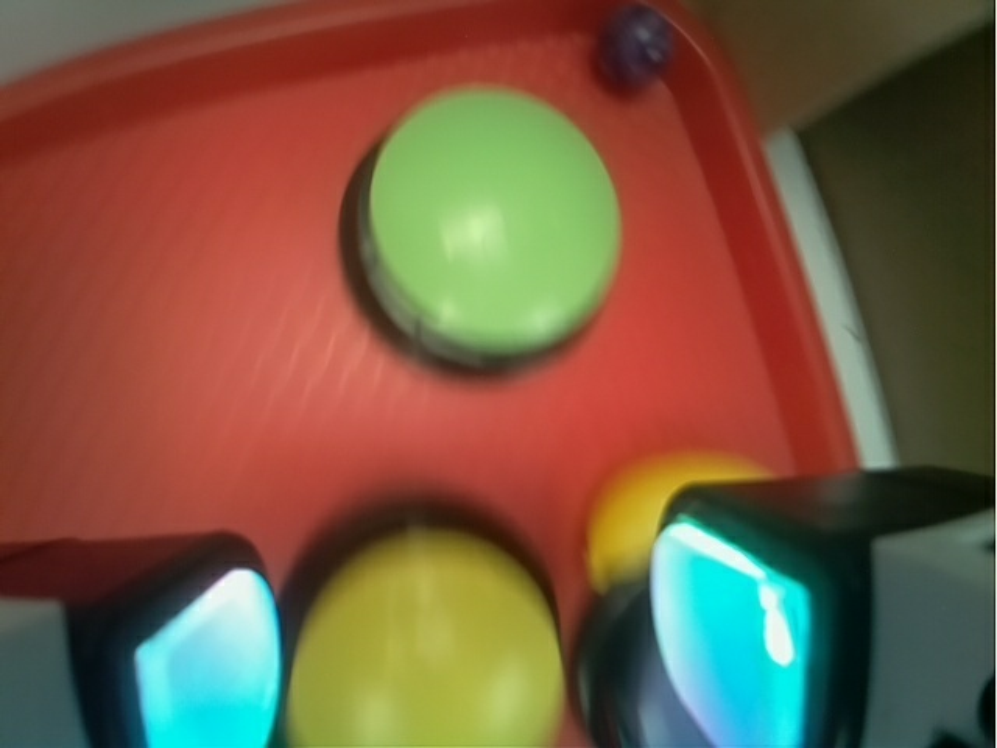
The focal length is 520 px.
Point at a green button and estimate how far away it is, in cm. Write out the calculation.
Location: (491, 220)
Opposite edges: (362, 228), (620, 228)
Apparent size = 620 − 362 = 258 px
Real size ≈ 7.4 cm
Distance from the camera = focal length × real size / apparent size = 520 × 7.4 / 258 = 14.9 cm
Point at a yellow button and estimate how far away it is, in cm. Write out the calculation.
Location: (422, 649)
Opposite edges: (299, 637), (556, 636)
Apparent size = √((556 − 299)² + (637 − 636)²) = 257 px
Real size ≈ 6.5 cm
Distance from the camera = focal length × real size / apparent size = 520 × 6.5 / 257 = 13.2 cm
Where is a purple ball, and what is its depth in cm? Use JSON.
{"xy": [636, 44], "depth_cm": 16.3}
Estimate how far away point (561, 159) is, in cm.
14.4
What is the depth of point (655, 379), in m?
0.18
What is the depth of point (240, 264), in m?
0.15
